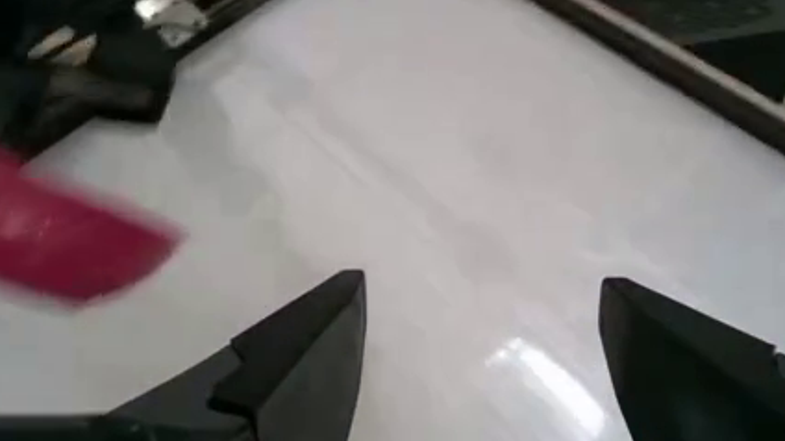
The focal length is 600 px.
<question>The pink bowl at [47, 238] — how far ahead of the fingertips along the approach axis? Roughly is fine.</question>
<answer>5 in</answer>
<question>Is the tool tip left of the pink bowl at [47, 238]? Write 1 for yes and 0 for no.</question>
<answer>0</answer>
